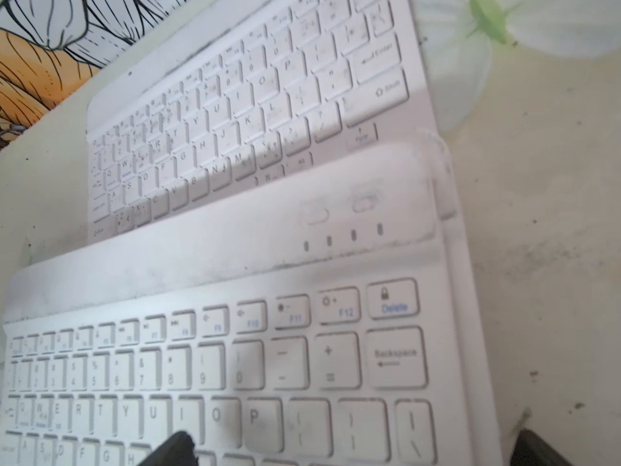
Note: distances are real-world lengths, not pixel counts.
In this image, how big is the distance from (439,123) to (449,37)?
0.119 feet

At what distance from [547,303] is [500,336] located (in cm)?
1.9

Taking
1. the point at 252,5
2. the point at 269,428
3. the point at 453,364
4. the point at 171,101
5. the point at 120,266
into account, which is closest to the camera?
the point at 453,364

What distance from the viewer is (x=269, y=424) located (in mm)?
101

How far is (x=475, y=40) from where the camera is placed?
0.434 feet

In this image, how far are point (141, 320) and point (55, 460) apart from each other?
3.30 inches

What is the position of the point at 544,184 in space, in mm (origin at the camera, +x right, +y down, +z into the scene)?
(85, -17, 108)

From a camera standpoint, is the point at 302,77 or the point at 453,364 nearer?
the point at 453,364

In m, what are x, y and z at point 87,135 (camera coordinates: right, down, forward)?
(-0.174, -0.071, 0.290)

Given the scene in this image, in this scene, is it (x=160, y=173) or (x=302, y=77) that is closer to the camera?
(x=302, y=77)

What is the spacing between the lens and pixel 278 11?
19.4 cm

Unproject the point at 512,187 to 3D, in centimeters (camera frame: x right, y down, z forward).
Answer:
(7.6, -1.6, 11.4)

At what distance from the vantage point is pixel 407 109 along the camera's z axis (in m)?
0.141

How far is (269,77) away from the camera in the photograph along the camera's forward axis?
18.7 centimetres

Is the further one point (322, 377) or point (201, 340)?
point (201, 340)

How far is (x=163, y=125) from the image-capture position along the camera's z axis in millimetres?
233

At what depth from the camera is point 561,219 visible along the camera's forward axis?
0.103m

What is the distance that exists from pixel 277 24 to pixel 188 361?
0.553 feet

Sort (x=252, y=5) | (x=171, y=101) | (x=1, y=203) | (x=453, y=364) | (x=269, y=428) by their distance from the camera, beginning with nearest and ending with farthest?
1. (x=453, y=364)
2. (x=269, y=428)
3. (x=252, y=5)
4. (x=171, y=101)
5. (x=1, y=203)

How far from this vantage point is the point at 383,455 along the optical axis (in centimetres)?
8.0

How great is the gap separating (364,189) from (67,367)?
169mm

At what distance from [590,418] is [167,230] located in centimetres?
16.6

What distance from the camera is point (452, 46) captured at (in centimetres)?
13.7
